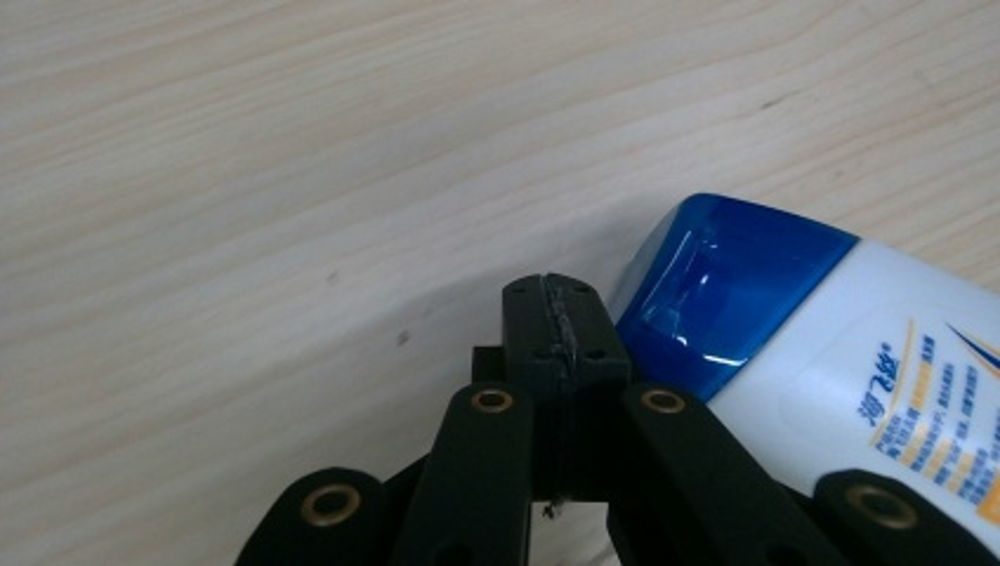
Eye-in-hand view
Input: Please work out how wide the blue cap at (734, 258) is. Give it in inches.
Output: 1.1 inches
